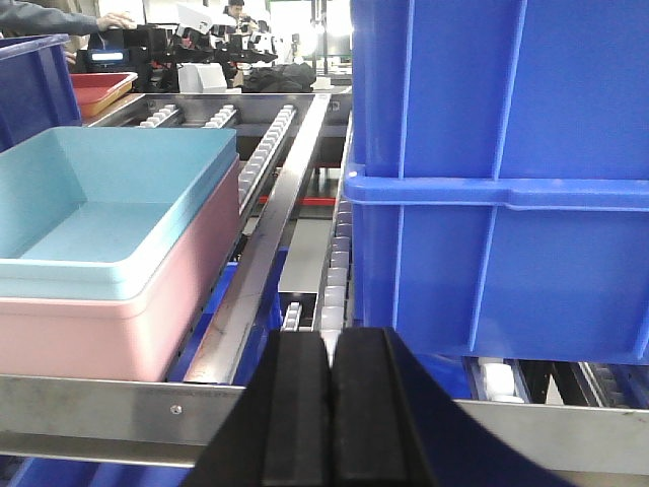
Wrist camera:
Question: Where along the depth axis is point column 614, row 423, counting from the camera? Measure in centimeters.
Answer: 36.9

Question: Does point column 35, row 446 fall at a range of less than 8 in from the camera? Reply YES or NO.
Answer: NO

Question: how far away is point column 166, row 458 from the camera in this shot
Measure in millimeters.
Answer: 418

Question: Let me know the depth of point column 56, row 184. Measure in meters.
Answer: 0.621

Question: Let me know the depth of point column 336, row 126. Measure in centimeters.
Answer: 117.0

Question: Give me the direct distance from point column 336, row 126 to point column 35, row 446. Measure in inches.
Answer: 35.0

